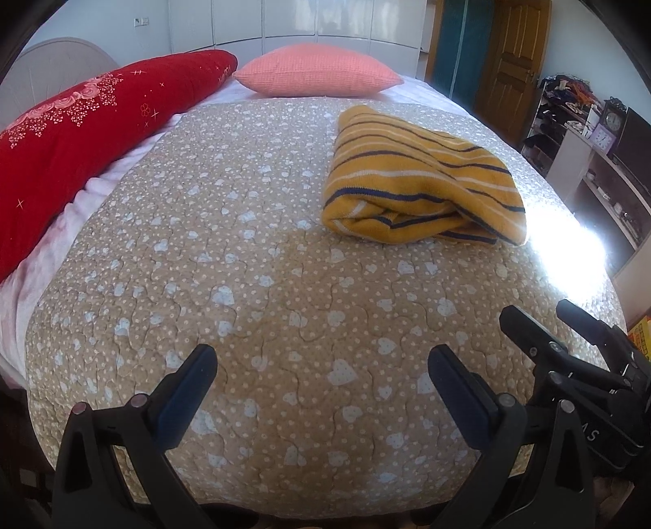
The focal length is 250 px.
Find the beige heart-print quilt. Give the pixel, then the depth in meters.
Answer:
[252,293], 0.185 meters

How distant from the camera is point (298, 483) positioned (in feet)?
0.37

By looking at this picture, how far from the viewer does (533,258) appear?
222 millimetres

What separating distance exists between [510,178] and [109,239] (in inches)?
18.17

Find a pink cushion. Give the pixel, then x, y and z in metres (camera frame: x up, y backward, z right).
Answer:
(317, 71), at (0.487, -0.463, -0.012)

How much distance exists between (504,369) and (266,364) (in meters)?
0.18

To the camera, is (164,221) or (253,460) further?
(164,221)

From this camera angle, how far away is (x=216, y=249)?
210mm

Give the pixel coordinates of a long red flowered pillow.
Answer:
(81, 134)

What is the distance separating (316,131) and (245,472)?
46.0cm

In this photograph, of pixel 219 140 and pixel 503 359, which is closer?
pixel 503 359

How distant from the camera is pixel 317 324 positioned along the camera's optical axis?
0.17m

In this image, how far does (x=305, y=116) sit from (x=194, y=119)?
0.25 metres

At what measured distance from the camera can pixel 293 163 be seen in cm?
30.5

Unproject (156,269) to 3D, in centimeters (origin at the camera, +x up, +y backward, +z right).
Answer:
(0.2, -19.2, -15.2)

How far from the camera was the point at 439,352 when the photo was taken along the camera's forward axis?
0.10m

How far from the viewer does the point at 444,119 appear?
498 millimetres

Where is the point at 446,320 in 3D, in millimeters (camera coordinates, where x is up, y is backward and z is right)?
(-37, -174, 95)

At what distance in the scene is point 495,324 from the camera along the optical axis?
0.566 feet

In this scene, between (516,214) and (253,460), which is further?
(516,214)

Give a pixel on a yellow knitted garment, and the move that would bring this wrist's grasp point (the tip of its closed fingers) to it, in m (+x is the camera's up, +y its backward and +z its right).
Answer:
(423, 183), offset (0.106, -0.050, 0.081)
